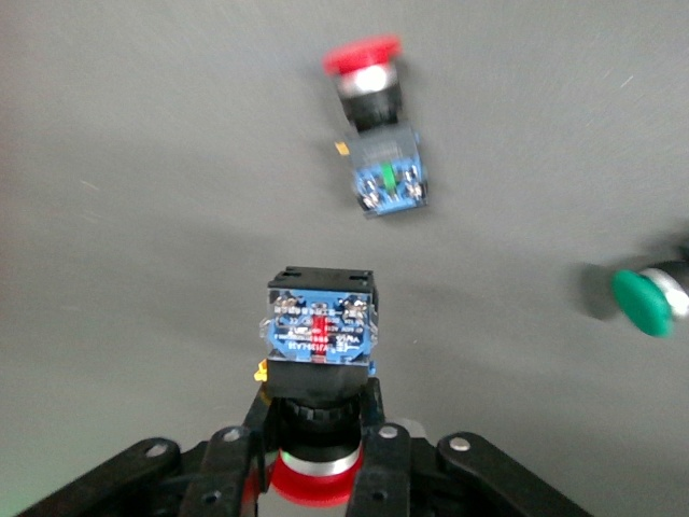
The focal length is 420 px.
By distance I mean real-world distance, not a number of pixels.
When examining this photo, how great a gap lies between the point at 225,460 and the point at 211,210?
163 mm

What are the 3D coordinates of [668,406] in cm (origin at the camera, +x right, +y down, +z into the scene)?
(19.1, 8.5, 24.6)

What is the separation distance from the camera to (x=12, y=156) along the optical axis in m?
0.239

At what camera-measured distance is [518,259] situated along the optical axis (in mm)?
228

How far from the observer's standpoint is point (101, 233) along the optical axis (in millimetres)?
249

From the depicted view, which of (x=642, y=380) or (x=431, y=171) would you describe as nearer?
(x=431, y=171)

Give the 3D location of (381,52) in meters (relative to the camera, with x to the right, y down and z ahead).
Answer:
(0.015, -0.092, 0.181)

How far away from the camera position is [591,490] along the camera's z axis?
27.0 cm

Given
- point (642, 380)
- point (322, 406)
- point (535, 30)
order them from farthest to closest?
point (642, 380), point (535, 30), point (322, 406)

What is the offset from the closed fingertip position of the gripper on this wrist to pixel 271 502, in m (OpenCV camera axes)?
(-0.045, 0.111, 0.136)

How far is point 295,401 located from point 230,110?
156 millimetres

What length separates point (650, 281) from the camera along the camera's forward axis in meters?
0.202

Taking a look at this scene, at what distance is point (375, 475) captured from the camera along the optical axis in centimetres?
9.2

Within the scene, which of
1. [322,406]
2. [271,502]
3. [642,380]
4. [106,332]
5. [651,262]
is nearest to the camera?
[322,406]

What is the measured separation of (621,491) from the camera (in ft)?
0.879

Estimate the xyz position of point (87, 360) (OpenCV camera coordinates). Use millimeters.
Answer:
(-175, 65, 278)

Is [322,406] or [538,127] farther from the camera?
[538,127]

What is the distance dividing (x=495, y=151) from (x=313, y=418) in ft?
0.517

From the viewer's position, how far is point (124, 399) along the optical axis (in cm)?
28.5

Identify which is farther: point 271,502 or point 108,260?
point 271,502

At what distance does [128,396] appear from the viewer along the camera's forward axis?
0.933 ft

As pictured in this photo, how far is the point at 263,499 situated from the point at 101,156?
253 millimetres

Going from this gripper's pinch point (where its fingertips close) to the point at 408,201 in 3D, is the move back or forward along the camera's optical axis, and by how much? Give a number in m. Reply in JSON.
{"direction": "forward", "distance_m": 0.039}

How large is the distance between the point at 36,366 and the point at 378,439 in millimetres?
281

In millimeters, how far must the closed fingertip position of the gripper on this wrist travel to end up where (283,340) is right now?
49

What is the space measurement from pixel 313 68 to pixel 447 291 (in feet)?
0.455

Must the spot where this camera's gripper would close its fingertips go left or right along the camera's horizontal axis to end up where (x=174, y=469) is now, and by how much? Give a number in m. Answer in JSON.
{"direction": "left", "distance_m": 0.035}
